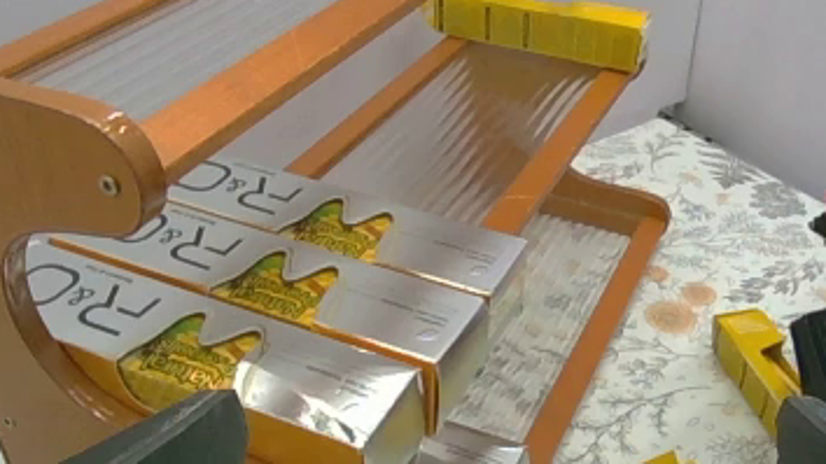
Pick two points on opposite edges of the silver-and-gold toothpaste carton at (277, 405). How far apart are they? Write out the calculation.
True size ~ 14.9 cm
Endpoints: (45, 322), (414, 454)
Size in pixels = sqrt((414 - 45)**2 + (454 - 322)**2) = 392 px
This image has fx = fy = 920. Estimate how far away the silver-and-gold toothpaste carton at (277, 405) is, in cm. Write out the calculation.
Depth = focal length * true size / size in pixels = 920 * 14.9 / 392 = 35.0 cm
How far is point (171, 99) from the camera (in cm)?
30.1
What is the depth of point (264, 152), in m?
0.687
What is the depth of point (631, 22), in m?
0.644
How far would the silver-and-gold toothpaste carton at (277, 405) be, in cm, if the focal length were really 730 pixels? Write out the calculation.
Depth = focal length * true size / size in pixels = 730 * 14.9 / 392 = 27.7 cm
